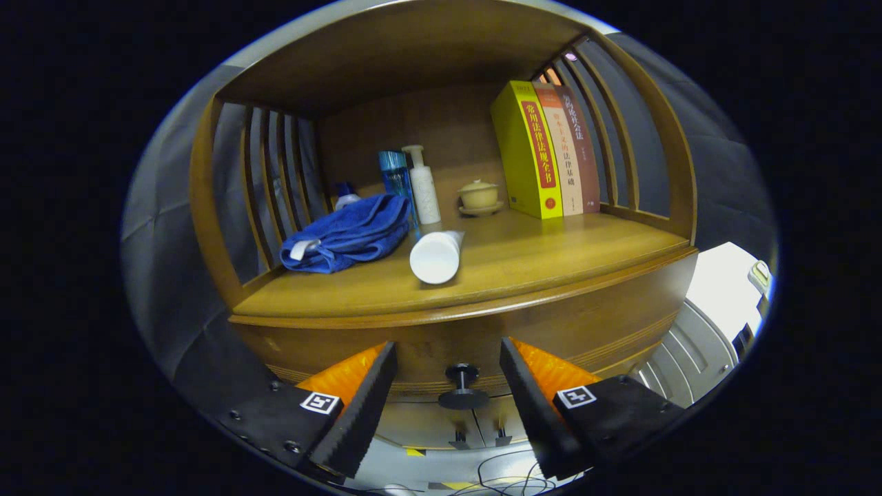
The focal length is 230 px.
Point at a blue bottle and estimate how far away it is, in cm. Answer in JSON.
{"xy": [393, 162], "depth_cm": 40.0}
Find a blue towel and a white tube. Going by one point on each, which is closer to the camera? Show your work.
Blue towel: pixel (356, 235), depth ≈ 25.8 cm
White tube: pixel (433, 253), depth ≈ 17.2 cm
Comparison: 17.2 < 25.8
Closer to the camera: white tube
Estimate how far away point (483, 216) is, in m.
0.428
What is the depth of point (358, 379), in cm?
9.4
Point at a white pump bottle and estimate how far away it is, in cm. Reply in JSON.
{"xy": [421, 173], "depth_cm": 42.9}
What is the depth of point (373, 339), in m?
0.155
